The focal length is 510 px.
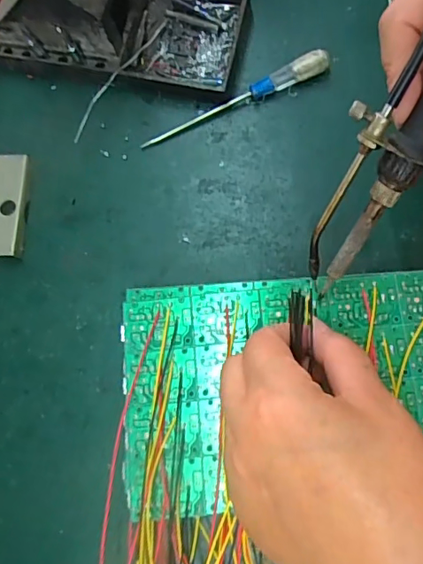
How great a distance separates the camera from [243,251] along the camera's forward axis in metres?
0.29

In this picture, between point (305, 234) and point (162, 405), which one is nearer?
point (162, 405)

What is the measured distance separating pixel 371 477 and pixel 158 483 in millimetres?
119

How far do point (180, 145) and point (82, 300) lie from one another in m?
0.11

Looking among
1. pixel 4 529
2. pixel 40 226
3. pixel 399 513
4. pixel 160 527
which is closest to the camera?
pixel 399 513

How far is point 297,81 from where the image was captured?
0.30 m

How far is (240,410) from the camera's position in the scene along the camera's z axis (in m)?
0.20

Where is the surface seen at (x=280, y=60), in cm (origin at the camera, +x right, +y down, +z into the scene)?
(4.5, -14.4, 31.7)

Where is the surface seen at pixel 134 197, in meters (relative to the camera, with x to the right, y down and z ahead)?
(-0.046, -0.052, 0.311)

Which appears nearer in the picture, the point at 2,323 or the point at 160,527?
the point at 160,527

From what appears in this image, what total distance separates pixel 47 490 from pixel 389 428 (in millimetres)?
193

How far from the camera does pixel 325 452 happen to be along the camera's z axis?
0.17 metres

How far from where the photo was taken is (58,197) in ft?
1.04

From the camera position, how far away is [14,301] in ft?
1.01

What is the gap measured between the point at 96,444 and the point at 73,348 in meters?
0.05

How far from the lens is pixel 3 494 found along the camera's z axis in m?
0.29

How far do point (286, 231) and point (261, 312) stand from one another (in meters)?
0.06

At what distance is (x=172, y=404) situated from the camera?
257mm

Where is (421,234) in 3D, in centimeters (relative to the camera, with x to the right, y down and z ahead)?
(12.1, -2.8, 28.3)

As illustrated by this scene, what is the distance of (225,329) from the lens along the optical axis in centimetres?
26.0

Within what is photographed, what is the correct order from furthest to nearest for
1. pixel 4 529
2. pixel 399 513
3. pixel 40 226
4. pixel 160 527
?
pixel 40 226 > pixel 4 529 > pixel 160 527 > pixel 399 513

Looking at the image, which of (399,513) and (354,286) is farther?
(354,286)

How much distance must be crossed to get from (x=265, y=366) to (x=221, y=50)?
21.2 cm
